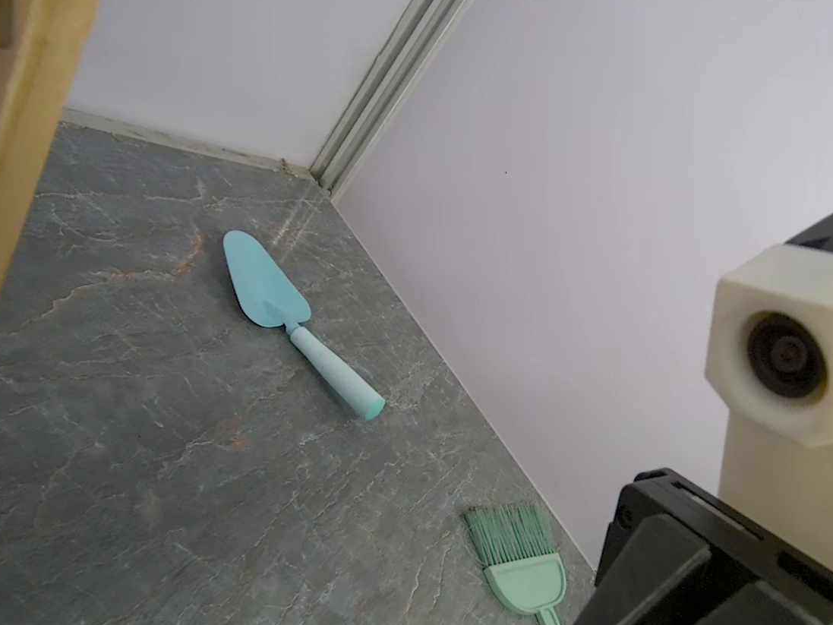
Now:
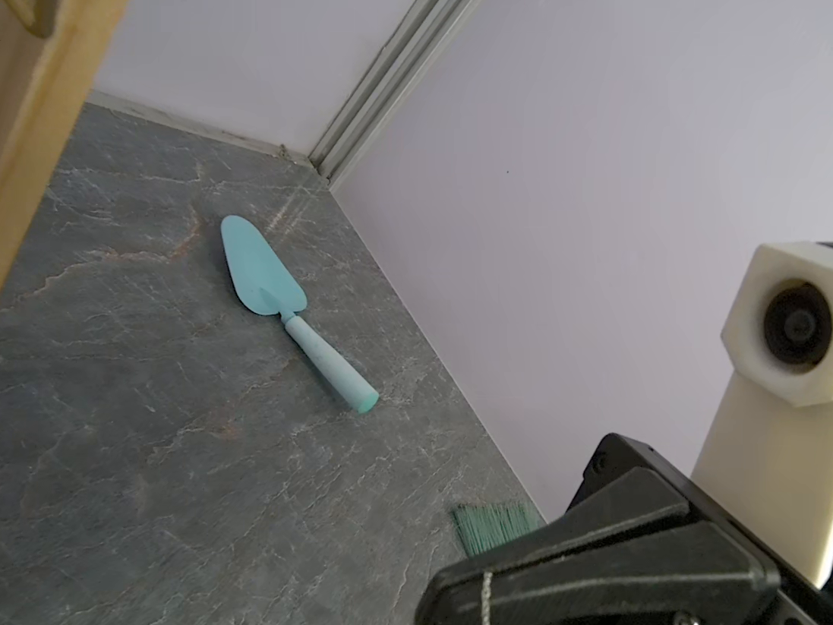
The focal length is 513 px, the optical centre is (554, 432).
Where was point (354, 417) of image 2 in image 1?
[361, 424]
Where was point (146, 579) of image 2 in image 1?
[159, 592]
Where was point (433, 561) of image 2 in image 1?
[445, 565]
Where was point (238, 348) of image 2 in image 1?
[244, 360]
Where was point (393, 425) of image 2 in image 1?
[401, 431]
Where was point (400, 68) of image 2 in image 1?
[395, 76]
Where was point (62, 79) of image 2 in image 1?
[36, 93]
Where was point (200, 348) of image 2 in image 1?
[206, 363]
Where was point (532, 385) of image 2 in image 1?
[539, 384]
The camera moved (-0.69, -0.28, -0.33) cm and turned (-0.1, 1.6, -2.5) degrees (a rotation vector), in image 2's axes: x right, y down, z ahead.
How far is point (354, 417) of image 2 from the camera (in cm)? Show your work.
Same point in image 1: (361, 424)
Lens distortion: small
Corrected for the turn = (361, 424) rotated by (0.1, -1.6, 2.5) degrees = (345, 414)
Disparity in x = 345 − 354 = -9 px, too small to triangulate
Depth ≈ 49.0 cm
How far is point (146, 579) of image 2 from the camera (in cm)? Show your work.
Same point in image 1: (159, 592)
Lens distortion: small, but non-square pixels can throw off triangulation
Depth ≈ 29.3 cm
